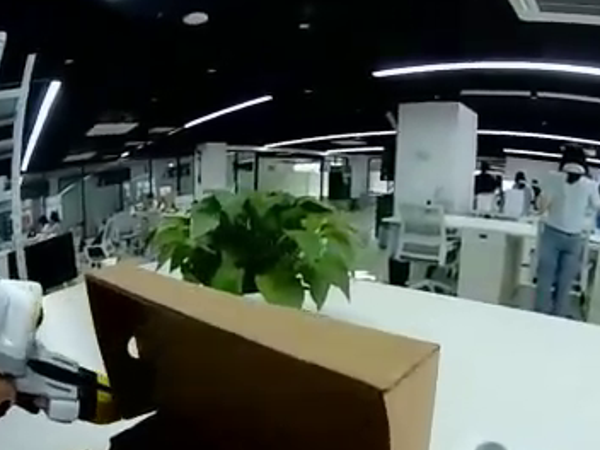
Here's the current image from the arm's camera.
Of the spot at pixel <554, 432> and the spot at pixel <548, 51>, the one sitting further away is the spot at pixel <548, 51>.
Measured from the camera, the spot at pixel <266, 96> is 515 cm away.
Measured from the camera, the spot at pixel <469, 75> is 420 cm away.
Depth comparison of the spot at pixel <181, 147> and the spot at pixel <450, 275>: the farther is the spot at pixel <181, 147>.
